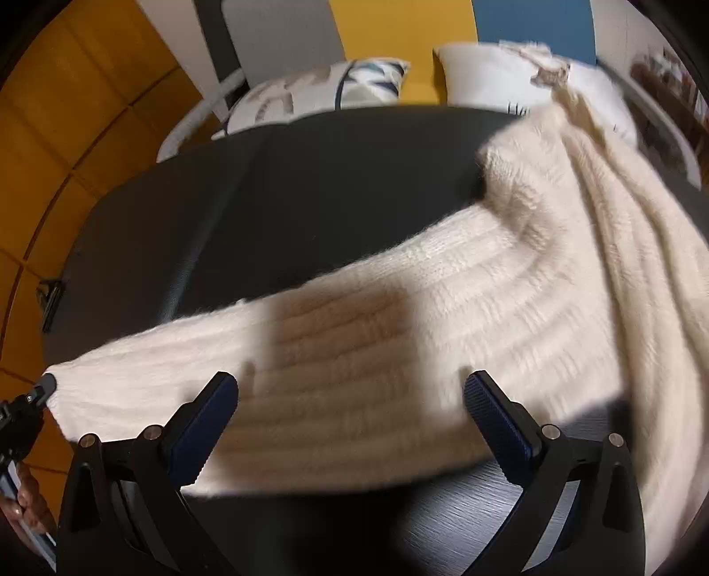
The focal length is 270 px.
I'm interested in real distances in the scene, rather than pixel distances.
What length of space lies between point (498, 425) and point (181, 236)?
31.2 centimetres

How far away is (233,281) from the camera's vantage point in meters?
0.199

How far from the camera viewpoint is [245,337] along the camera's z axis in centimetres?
17.0

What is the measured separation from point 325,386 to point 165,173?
464 mm

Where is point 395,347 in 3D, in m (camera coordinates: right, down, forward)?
(0.024, 0.025, 0.139)

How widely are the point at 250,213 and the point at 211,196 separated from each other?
0.279 ft

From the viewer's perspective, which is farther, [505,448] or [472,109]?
[472,109]

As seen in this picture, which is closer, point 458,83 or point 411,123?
point 411,123

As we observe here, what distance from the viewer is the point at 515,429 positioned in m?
0.068

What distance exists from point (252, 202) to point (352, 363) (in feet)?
0.591

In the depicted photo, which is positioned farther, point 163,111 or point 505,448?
point 163,111

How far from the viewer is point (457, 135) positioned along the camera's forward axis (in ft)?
0.672

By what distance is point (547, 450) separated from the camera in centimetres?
5.4

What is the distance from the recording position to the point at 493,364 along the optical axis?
0.375ft

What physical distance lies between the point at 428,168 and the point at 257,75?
2.928 feet

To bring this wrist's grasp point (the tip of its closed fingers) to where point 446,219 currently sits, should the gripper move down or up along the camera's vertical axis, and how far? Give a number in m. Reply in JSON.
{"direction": "up", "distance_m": 0.090}

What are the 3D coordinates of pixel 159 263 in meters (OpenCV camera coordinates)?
(-0.207, -0.039, 0.247)

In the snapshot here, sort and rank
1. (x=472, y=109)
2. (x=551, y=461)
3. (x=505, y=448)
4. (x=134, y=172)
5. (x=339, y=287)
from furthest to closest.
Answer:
(x=134, y=172)
(x=472, y=109)
(x=339, y=287)
(x=505, y=448)
(x=551, y=461)

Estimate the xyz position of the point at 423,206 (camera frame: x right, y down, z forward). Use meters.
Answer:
(0.052, -0.066, 0.182)

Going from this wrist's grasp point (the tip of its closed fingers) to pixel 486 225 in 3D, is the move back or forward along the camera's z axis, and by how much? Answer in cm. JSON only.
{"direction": "forward", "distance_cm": 3.1}

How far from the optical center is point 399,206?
187 mm

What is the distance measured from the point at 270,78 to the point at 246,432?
0.992m

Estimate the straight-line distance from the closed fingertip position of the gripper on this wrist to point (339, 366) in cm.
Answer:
1.5

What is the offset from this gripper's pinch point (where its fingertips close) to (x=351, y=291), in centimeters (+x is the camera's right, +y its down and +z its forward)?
(0.0, -4.1, 3.7)

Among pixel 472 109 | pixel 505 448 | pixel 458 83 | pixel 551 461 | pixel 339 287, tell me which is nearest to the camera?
pixel 551 461

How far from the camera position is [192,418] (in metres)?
0.071

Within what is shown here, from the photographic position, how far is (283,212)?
21.5cm
